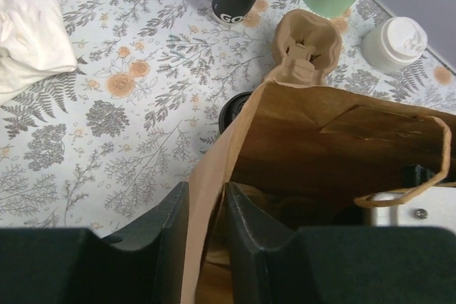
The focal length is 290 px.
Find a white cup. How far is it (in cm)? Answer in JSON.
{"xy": [395, 42], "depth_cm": 49.7}
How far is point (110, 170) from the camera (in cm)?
41.0
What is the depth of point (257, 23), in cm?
52.0
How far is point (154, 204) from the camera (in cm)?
41.1
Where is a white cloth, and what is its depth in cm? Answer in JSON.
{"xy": [0, 47], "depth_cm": 37.0}
